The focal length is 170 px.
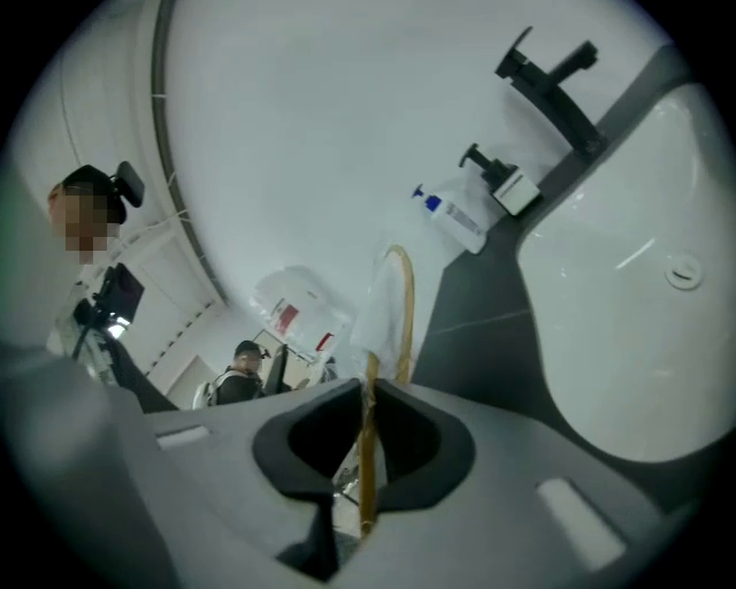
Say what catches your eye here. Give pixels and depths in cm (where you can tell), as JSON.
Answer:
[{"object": "soap bottle", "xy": [454, 220], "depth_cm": 29.6}, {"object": "black faucet", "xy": [552, 75]}]

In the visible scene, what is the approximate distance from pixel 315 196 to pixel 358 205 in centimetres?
14.8

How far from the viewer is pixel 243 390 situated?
90.2 cm

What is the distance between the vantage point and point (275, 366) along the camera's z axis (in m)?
0.21

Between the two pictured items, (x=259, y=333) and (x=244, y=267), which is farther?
(x=259, y=333)

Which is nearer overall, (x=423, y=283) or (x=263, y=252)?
(x=423, y=283)

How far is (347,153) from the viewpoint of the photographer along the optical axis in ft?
1.15

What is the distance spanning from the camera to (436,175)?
1.021 ft

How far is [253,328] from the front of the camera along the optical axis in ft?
8.03

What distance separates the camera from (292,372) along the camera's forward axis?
2.23 meters

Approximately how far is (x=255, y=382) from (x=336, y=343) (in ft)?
2.73

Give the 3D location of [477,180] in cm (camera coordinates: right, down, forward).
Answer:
(21.3, -22.2, 27.9)

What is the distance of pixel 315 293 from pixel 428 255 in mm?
601

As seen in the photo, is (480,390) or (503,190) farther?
(503,190)

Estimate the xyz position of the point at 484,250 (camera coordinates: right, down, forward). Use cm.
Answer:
(21.8, -7.8, 29.3)

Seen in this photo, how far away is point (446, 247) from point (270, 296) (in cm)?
73.8

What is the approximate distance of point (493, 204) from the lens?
29.2 centimetres

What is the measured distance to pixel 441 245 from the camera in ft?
1.35
